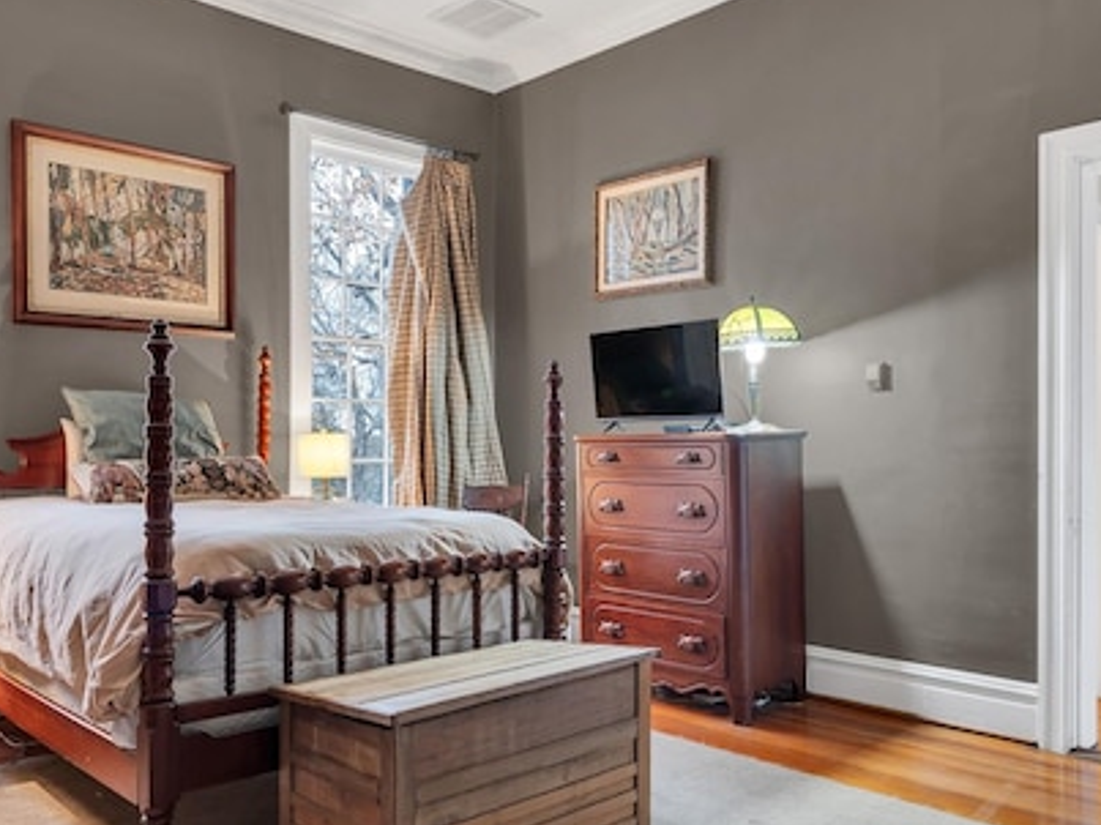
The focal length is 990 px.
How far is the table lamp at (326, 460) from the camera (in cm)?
474.6
